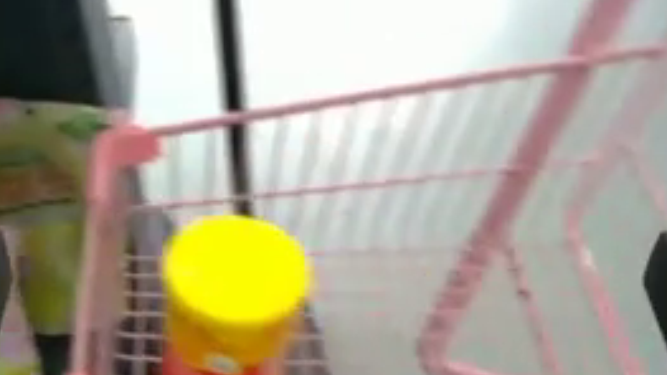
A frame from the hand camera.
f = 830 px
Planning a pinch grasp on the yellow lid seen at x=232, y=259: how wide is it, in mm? The yellow lid seen at x=232, y=259 is approximately 69 millimeters in width.
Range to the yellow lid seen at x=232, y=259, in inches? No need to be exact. The range from the camera to the yellow lid seen at x=232, y=259 is 15 inches.
